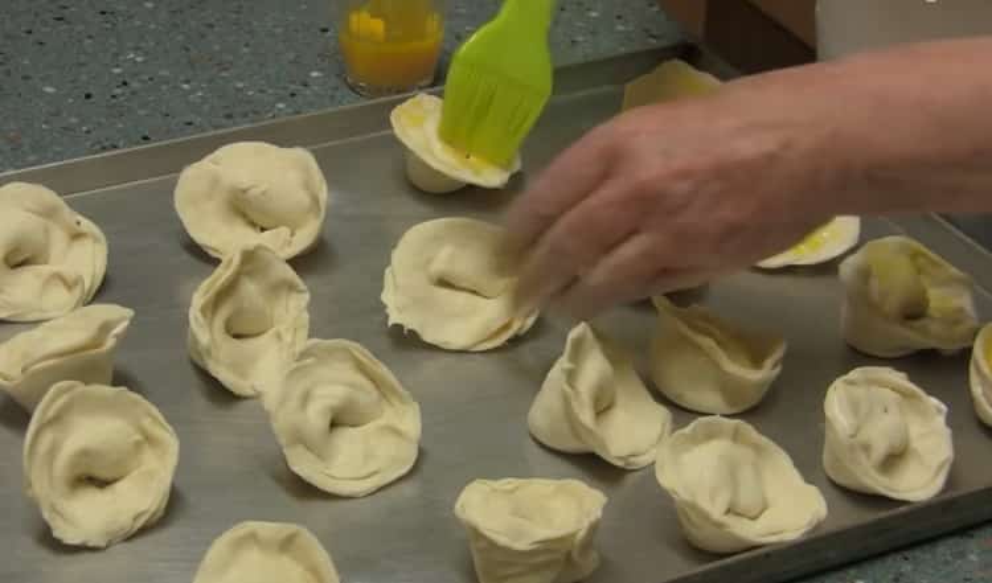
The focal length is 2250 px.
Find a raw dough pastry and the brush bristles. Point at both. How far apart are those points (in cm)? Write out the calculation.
Raw dough pastry: pixel (736, 487), depth ~ 87.6 cm
Brush bristles: pixel (488, 113), depth ~ 103.5 cm
Gap in the image plane ~ 18.6 cm
Depth gap = 103.5 - 87.6 = 15.9 cm
Distance = sqrt(gap in the image plane**2 + depth gap**2) = sqrt(18.6**2 + 15.9**2) = 24.5 cm
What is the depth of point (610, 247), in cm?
79.5
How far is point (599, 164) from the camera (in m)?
0.787
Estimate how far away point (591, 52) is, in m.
1.173
